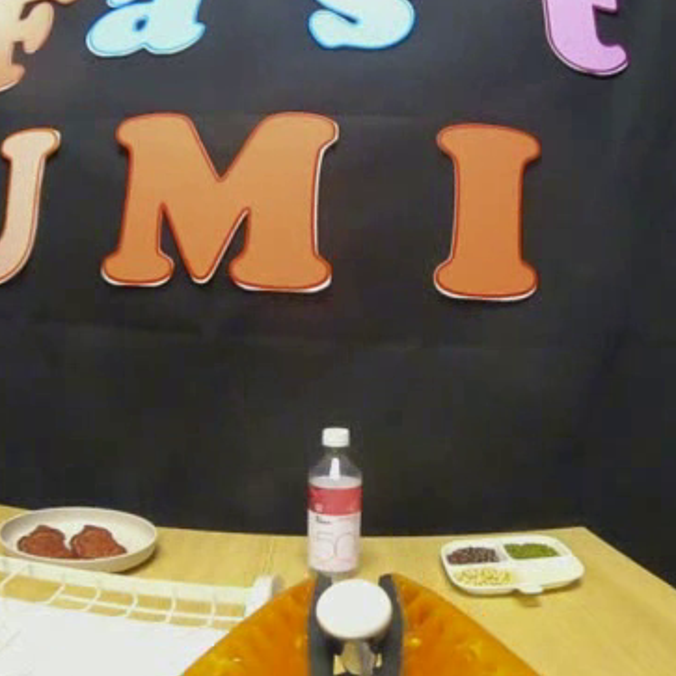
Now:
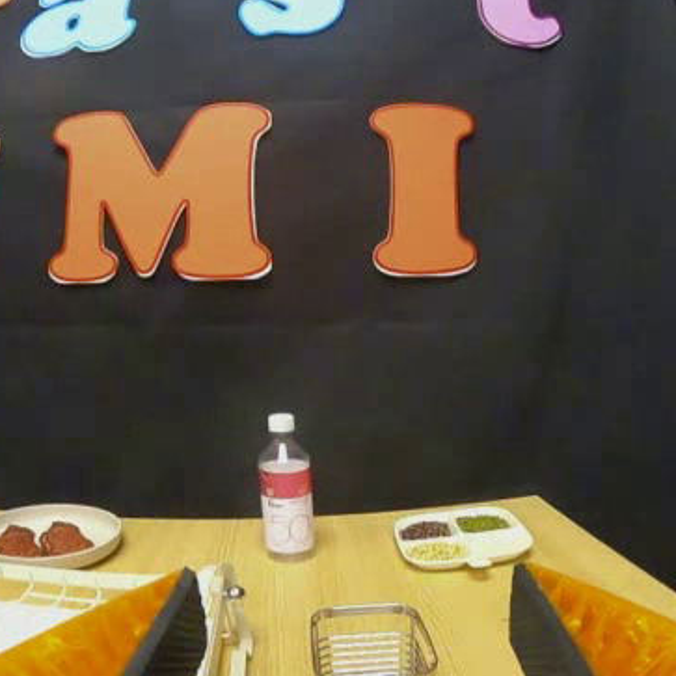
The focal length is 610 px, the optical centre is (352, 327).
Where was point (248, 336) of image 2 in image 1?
[302, 348]
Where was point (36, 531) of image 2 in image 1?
[66, 533]
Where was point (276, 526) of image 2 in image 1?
[321, 543]
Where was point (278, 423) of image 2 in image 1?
[333, 438]
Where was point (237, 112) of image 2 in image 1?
[303, 123]
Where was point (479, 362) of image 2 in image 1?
[535, 386]
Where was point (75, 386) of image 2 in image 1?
[119, 389]
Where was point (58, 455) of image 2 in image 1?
[97, 457]
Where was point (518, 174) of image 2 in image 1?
[582, 198]
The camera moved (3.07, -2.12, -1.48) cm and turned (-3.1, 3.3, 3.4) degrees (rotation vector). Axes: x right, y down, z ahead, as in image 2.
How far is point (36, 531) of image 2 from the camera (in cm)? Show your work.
Same point in image 1: (66, 533)
Lens distortion: too large to triangulate
Estimated depth ~ 69.1 cm
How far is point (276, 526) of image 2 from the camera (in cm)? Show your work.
Same point in image 1: (321, 543)
Lens distortion: too large to triangulate
Estimated depth ~ 63.8 cm
